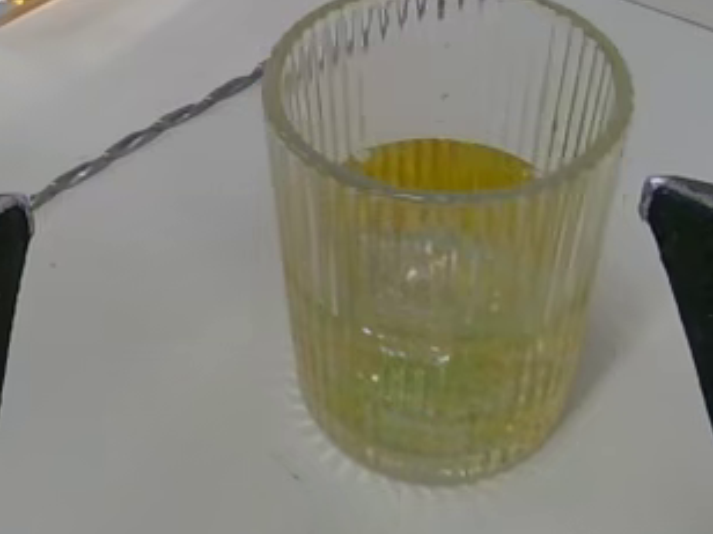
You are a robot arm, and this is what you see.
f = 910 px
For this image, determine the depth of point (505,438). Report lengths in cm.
20.7 centimetres
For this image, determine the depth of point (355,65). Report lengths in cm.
19.3 centimetres
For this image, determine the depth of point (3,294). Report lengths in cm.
8.8 centimetres
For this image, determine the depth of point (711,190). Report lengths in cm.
10.0 centimetres
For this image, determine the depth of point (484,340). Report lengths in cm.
17.8 centimetres
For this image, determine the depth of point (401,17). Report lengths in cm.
19.2 centimetres
